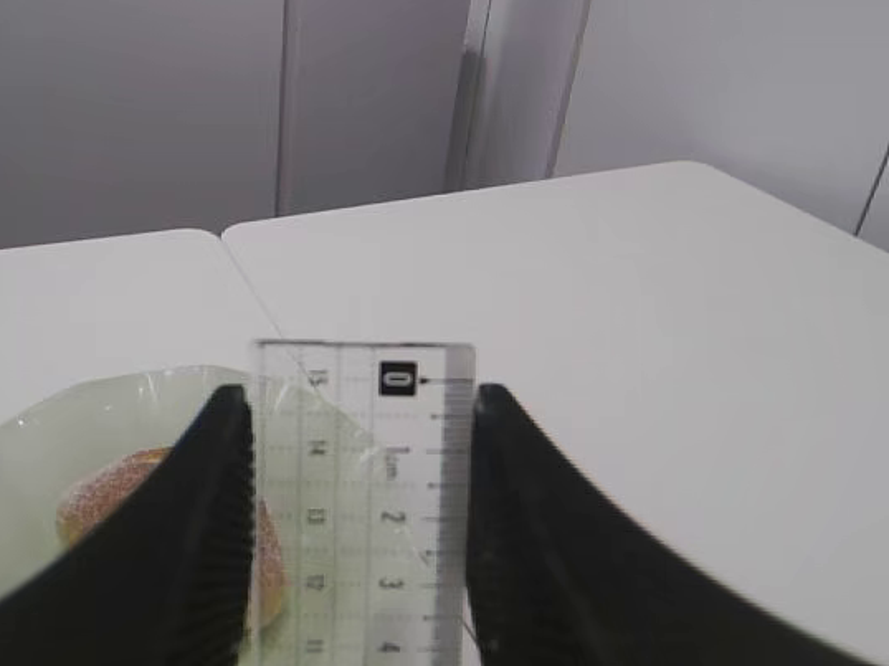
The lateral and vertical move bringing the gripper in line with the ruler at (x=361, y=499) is 0.0 centimeters to the right and 0.6 centimeters down.
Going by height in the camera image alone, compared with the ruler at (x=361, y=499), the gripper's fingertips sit higher.
